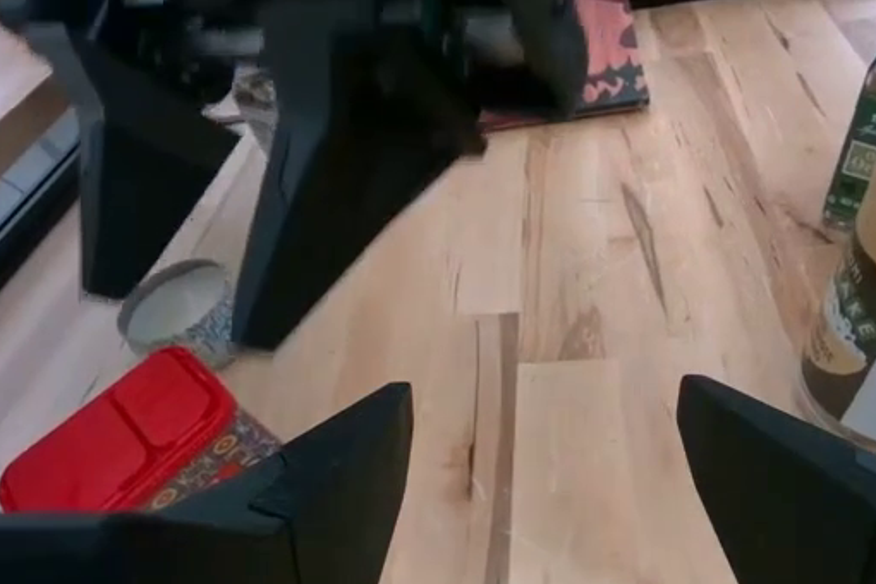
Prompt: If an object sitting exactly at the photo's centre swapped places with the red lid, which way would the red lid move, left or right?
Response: right

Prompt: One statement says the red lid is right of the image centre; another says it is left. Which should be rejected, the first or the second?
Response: the first

